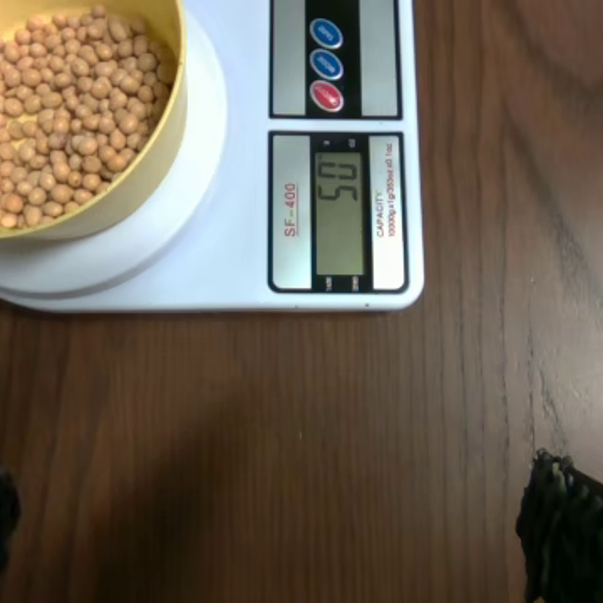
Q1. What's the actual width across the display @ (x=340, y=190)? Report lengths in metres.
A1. 0.018 metres

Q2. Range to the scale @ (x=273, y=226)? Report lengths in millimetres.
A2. 216 millimetres

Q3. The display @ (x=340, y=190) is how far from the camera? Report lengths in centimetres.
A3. 21.9 centimetres

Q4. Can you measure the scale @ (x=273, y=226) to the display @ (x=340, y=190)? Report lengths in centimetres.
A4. 3.1 centimetres

